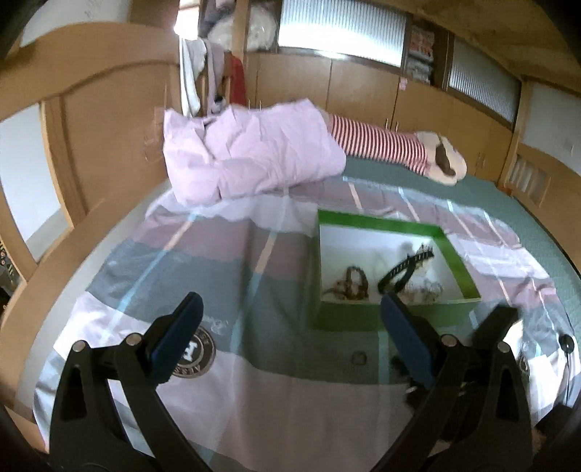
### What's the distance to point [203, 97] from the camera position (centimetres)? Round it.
About 66 centimetres

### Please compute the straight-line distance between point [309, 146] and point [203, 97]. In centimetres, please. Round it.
About 44 centimetres

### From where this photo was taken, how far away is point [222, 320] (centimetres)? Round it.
About 28 centimetres

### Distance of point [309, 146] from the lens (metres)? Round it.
About 0.62 metres

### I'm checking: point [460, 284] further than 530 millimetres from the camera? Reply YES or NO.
NO

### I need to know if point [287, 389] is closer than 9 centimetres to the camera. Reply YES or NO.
NO

